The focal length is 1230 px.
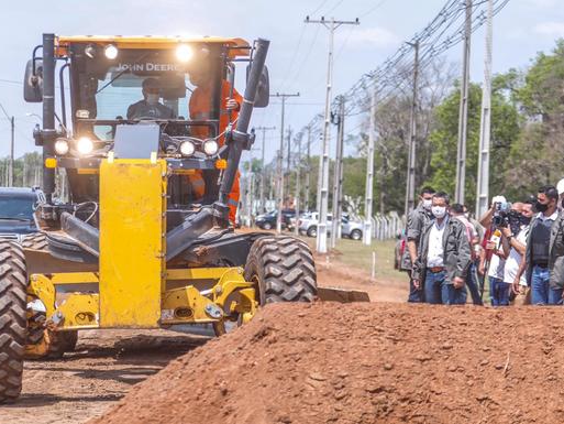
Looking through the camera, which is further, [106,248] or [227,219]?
[227,219]

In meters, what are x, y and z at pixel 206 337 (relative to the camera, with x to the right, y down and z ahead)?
(-1.00, 1.66, 16.30)

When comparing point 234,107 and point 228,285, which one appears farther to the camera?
point 234,107

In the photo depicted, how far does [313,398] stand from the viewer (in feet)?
24.8

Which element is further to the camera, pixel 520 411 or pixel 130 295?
pixel 130 295

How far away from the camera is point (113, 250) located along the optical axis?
33.8ft

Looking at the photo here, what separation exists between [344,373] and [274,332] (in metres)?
0.83

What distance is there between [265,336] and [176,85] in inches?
217

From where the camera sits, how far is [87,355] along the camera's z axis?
14491 millimetres

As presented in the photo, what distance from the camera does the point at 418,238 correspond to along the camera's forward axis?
50.9 feet

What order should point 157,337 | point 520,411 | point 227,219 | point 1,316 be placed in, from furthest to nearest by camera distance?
1. point 157,337
2. point 227,219
3. point 1,316
4. point 520,411

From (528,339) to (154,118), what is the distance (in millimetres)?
6001

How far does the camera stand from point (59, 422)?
9.59 meters

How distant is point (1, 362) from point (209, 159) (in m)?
3.20

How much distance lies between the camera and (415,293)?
615 inches

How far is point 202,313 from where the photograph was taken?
35.1ft

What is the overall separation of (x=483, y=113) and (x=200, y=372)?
941 inches

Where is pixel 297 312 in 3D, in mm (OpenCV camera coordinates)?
(108, 704, 8681)

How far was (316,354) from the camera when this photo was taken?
802 centimetres

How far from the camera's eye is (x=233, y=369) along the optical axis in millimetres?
8200

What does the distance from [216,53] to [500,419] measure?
22.4ft

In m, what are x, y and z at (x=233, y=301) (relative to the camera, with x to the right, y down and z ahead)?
(-0.44, 0.80, 11.13)

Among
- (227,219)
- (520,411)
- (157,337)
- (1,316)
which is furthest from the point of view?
(157,337)
